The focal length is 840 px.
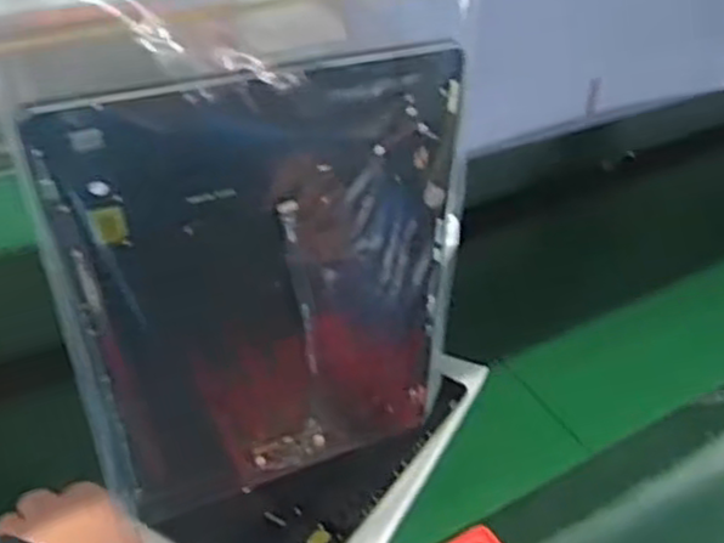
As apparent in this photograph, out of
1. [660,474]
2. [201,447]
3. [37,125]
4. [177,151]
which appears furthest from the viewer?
[660,474]

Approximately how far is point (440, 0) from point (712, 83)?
0.751m

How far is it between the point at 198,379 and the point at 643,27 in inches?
31.55

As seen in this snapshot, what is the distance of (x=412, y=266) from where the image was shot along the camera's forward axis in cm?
39.5

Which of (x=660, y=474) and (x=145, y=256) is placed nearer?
(x=145, y=256)

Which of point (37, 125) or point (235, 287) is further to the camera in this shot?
point (235, 287)

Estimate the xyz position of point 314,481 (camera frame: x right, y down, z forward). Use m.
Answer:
(-0.034, 0.157, 0.638)

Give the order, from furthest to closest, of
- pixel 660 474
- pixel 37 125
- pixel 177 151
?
pixel 660 474, pixel 177 151, pixel 37 125

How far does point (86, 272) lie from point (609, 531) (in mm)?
432

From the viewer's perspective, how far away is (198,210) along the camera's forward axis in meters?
0.331

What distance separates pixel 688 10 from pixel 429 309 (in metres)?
0.711

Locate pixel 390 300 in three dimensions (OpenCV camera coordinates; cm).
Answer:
(1.4, 1.4, 40.2)

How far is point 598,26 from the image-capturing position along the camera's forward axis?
1.026 metres

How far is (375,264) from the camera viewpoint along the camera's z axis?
383 millimetres

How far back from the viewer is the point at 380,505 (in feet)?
2.013

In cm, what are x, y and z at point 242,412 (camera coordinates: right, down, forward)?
(-5.6, 6.8, 42.1)

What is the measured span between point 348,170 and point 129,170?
82 millimetres

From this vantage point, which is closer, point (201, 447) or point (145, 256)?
point (145, 256)

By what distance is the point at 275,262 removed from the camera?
357 mm

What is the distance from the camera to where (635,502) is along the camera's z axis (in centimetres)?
60.6

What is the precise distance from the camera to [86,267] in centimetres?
32.4

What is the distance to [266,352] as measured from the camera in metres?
0.389

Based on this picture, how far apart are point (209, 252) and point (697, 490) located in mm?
451
